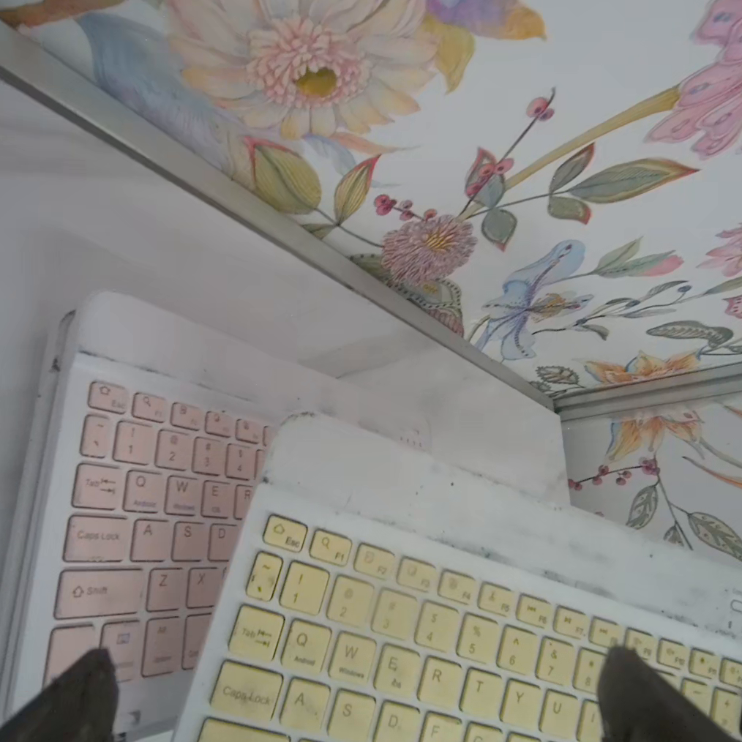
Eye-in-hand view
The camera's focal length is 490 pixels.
Camera view: the yellow keypad located at [287, 533] left or right of the gripper? Left
